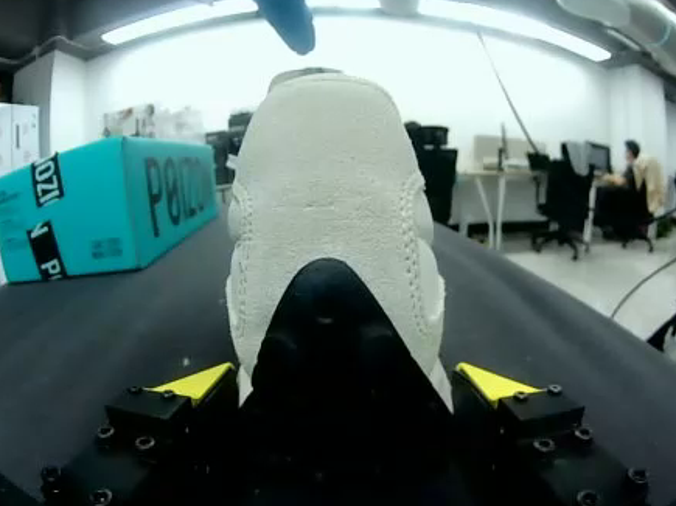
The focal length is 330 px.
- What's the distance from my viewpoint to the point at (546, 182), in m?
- 2.74 metres
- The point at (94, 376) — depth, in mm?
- 141 millimetres
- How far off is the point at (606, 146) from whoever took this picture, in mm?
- 3221 millimetres
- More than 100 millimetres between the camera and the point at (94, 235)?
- Yep
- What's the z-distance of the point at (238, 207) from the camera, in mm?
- 97 millimetres
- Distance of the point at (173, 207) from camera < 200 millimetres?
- Nope
